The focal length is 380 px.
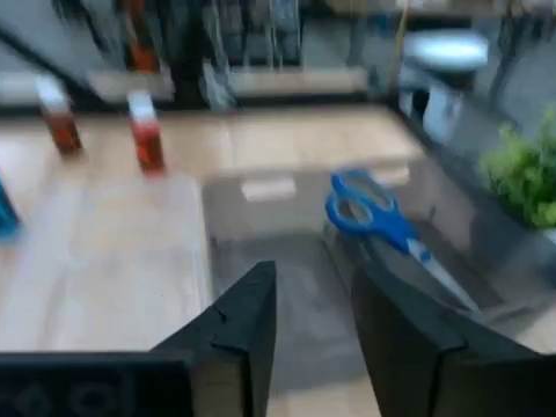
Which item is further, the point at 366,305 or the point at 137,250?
the point at 137,250

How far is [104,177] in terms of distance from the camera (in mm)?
542

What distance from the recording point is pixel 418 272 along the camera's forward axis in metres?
0.385

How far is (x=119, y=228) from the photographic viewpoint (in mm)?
457

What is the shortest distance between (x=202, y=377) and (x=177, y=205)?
48.0cm

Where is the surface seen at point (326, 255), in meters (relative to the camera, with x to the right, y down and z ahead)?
(0.056, 0.055, 0.438)

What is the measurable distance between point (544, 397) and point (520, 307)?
1.035 feet

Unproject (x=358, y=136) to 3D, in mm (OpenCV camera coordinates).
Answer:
(150, -135, 703)

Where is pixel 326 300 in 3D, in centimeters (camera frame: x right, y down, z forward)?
(4.9, 9.5, 38.6)

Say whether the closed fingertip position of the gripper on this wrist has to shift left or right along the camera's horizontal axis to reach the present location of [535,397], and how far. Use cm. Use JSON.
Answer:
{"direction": "right", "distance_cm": 1.7}

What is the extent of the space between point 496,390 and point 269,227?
0.395m

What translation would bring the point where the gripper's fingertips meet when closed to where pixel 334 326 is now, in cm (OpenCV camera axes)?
(4.4, 9.4, 25.3)

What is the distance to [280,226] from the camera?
1.449 ft

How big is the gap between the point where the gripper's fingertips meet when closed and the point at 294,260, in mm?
323

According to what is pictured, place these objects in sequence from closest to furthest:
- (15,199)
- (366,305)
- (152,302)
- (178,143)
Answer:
(366,305) < (152,302) < (15,199) < (178,143)

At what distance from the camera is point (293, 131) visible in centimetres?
70.5

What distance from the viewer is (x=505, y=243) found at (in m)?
0.367

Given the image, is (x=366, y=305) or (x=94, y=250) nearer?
(x=366, y=305)

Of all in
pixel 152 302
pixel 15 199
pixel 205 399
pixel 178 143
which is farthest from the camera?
pixel 178 143

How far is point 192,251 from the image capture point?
43.4 cm

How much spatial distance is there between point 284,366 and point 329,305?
8.2cm

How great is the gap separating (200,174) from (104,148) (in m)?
0.178

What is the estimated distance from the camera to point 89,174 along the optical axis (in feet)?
1.787

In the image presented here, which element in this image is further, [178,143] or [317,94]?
[317,94]

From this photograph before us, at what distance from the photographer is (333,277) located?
0.410 m

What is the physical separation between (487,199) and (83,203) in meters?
0.483

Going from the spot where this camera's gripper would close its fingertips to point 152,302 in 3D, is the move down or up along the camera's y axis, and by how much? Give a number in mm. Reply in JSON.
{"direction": "down", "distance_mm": 75}
